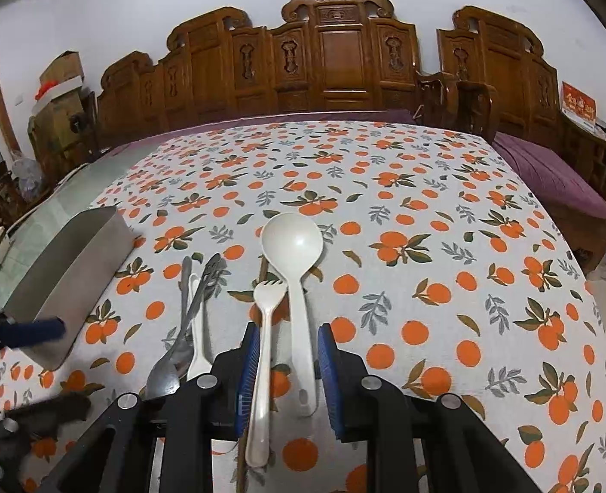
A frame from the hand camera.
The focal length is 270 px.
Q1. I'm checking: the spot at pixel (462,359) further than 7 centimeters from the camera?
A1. Yes.

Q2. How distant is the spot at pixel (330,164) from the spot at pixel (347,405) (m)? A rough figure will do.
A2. They're about 0.36 meters apart.

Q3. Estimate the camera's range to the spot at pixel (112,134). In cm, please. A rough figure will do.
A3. Roughly 145 centimeters.

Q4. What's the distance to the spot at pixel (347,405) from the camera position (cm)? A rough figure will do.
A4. The spot at pixel (347,405) sits about 7 centimeters away.

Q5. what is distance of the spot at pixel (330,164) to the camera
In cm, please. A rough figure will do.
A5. 39 centimeters.

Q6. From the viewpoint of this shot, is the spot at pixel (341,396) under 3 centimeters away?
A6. No.

